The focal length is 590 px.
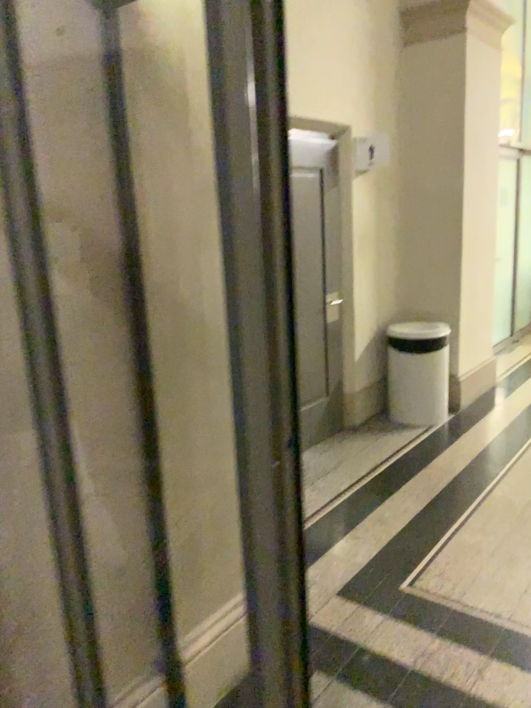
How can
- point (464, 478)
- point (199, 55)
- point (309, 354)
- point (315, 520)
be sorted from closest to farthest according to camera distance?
point (199, 55)
point (315, 520)
point (464, 478)
point (309, 354)

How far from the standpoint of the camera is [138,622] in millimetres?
1731

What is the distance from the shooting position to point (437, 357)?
171 inches

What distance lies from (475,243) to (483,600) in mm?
3228

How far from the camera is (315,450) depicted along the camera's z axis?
4152mm

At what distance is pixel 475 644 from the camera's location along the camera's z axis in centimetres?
218

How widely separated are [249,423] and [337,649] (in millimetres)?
1439

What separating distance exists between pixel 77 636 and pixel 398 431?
11.6ft

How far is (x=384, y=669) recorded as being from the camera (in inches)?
82.0

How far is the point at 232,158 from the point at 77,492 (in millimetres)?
825

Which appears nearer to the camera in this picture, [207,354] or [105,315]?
[105,315]

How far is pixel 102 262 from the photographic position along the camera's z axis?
1485mm

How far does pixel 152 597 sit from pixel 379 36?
4.06 meters

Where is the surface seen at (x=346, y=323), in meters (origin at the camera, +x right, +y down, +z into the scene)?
(0.59, -0.16, 4.24)

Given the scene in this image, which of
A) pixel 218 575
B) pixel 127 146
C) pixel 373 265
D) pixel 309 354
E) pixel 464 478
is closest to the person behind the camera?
pixel 127 146

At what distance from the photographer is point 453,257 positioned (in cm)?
453

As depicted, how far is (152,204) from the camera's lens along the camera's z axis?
65.9 inches

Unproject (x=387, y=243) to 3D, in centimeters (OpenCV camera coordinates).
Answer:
(98, -82, 470)

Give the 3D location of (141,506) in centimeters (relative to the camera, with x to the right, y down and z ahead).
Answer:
(-36, 47, 172)

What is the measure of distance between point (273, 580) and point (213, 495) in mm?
687

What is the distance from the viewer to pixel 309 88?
3.58 metres

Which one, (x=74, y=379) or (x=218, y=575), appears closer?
(x=74, y=379)
